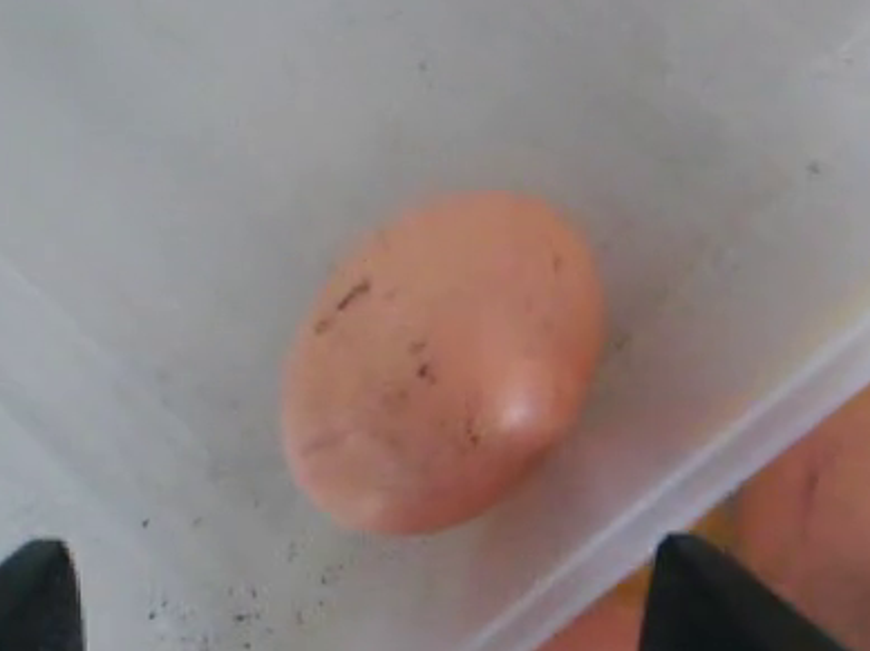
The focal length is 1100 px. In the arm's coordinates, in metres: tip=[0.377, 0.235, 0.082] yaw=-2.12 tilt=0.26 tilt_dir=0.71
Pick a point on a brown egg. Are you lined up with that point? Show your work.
Brown egg: pixel (448, 345)
Going straight down, the gripper lands at: (412, 496)
Gap right in the image ≈ 0.004 m
Gap up in the image ≈ 0.021 m
Image right, in the arm's axes = (cos(yaw), sin(yaw)) = (cos(-2.12), sin(-2.12)) = (-0.522, -0.853)
Image up, in the arm's axes = (-sin(yaw), cos(yaw)) = (0.853, -0.522)
Move = gap right * image right + gap up * image up = 0.004 * (-0.522, -0.853) + 0.021 * (0.853, -0.522) = (0.016, -0.014) m
Goal = tip + move = (0.377, 0.235) + (0.016, -0.014) = (0.393, 0.221) m
Length of the move = sqrt(0.016^2 + (-0.014)^2) = 0.021 m
Lined up (within 0.02 m)? 0.021 >= 0.02, so no
